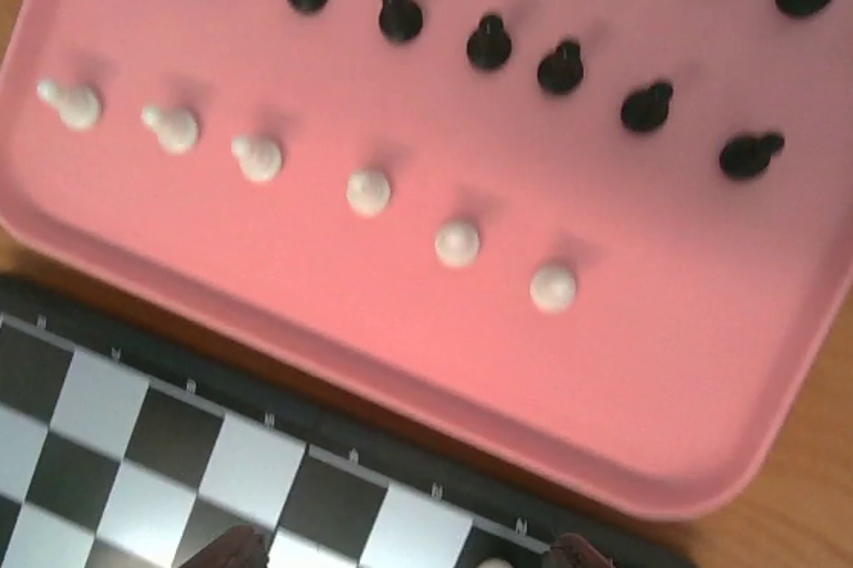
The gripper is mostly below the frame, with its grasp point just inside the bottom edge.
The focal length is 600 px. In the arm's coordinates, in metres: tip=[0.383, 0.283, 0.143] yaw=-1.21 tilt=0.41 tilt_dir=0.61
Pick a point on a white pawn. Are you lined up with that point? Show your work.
White pawn: pixel (77, 106)
Going straight down, the gripper lands at: (447, 432)
Gap right in the picture ≈ -0.139 m
Gap up in the picture ≈ 0.118 m
Picture right, in the arm's axes = (cos(yaw), sin(yaw)) = (cos(-1.21), sin(-1.21)) = (0.353, -0.936)
Picture up, in the arm's axes = (-sin(yaw), cos(yaw)) = (0.936, 0.353)
Move = gap right * picture right + gap up * picture up = -0.139 * (0.353, -0.936) + 0.118 * (0.936, 0.353) = (0.061, 0.172) m
New position = tip + move = (0.383, 0.283) + (0.061, 0.172) = (0.444, 0.455) m
Length of the move = sqrt(0.061^2 + 0.172^2) = 0.182 m
Lined up (within 0.02 m)? 0.182 >= 0.02, so no
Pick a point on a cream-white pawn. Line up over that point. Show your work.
Cream-white pawn: pixel (176, 126)
Going straight down, the gripper lands at: (447, 432)
Gap right in the picture ≈ -0.100 m
Gap up in the picture ≈ 0.109 m
Picture right, in the arm's axes = (cos(yaw), sin(yaw)) = (cos(-1.21), sin(-1.21)) = (0.353, -0.936)
Picture up, in the arm's axes = (-sin(yaw), cos(yaw)) = (0.936, 0.353)
Move = gap right * picture right + gap up * picture up = -0.100 * (0.353, -0.936) + 0.109 * (0.936, 0.353) = (0.067, 0.132) m
New position = tip + move = (0.383, 0.283) + (0.067, 0.132) = (0.450, 0.415) m
Length of the move = sqrt(0.067^2 + 0.132^2) = 0.148 m
Lined up before the move (within 0.02 m)? 0.148 >= 0.02, so no
